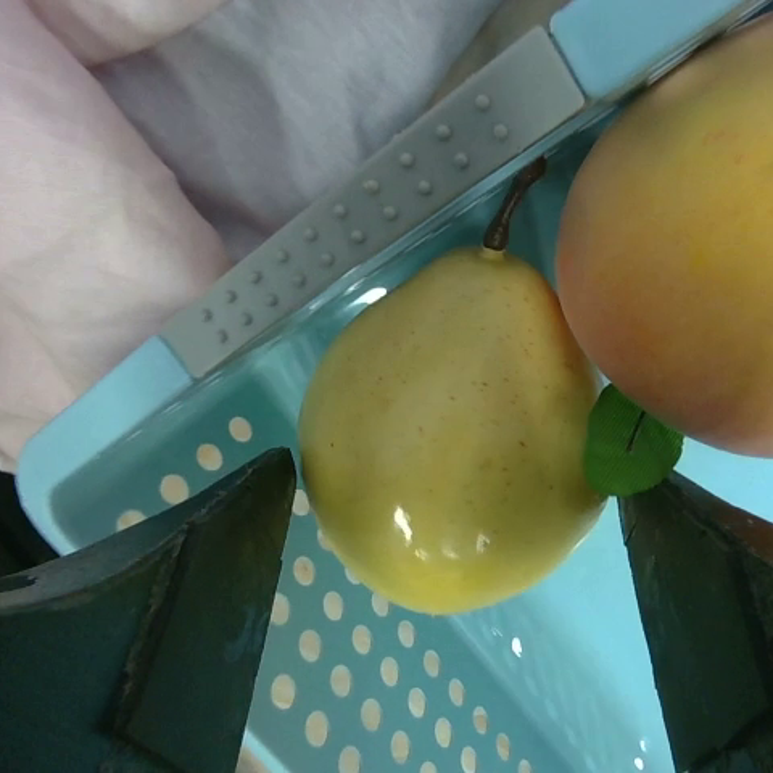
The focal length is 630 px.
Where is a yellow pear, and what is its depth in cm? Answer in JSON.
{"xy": [445, 443], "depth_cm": 11.6}
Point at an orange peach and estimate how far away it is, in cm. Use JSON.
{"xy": [767, 224], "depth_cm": 8.4}
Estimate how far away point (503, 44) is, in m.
0.123
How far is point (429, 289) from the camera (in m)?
0.125
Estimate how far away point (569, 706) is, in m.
0.237
